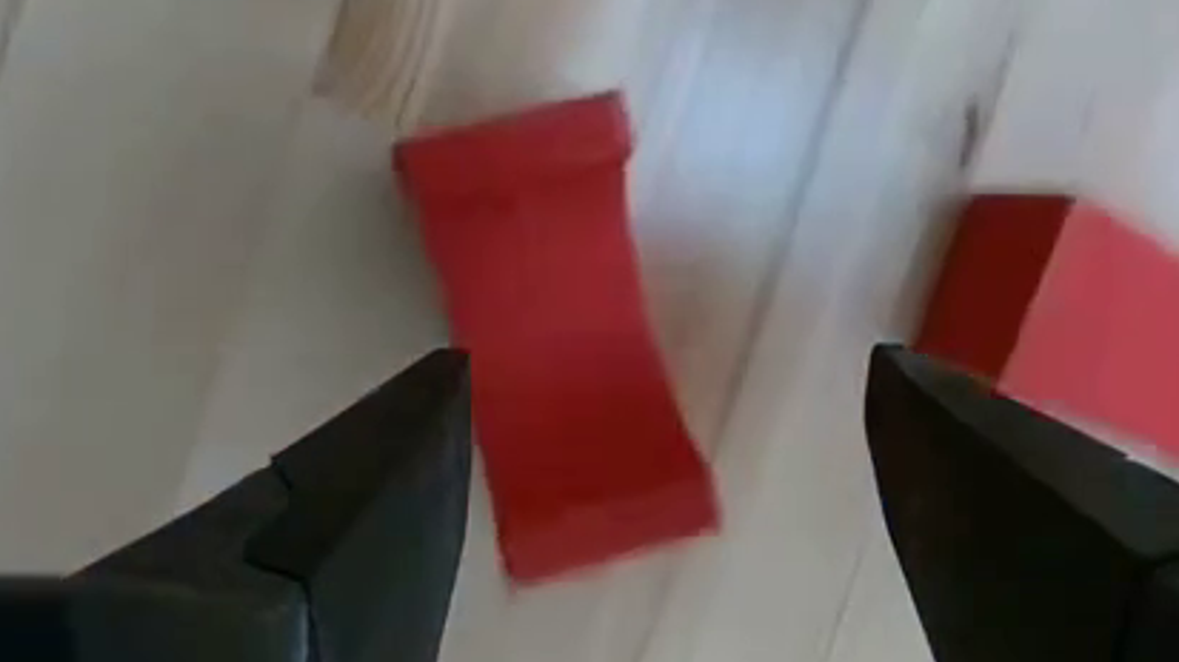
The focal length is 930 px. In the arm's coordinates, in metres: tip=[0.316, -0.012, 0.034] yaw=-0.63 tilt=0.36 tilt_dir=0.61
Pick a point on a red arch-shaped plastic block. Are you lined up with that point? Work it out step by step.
Red arch-shaped plastic block: at (555, 335)
Going straight down, the gripper lands at: (635, 366)
Gap right in the image ≈ -0.011 m
Gap up in the image ≈ 0.005 m
Image right, in the arm's axes = (cos(yaw), sin(yaw)) = (cos(-0.63), sin(-0.63)) = (0.808, -0.589)
Image up, in the arm's axes = (-sin(yaw), cos(yaw)) = (0.589, 0.808)
Move = gap right * image right + gap up * image up = -0.011 * (0.808, -0.589) + 0.005 * (0.589, 0.808) = (-0.006, 0.011) m
Target = tip + move = (0.316, -0.012) + (-0.006, 0.011) = (0.310, -0.001) m
Distance to move = sqrt((-0.006)^2 + 0.011^2) = 0.013 m
Lined up (within 0.02 m)? 0.013 < 0.02, so yes
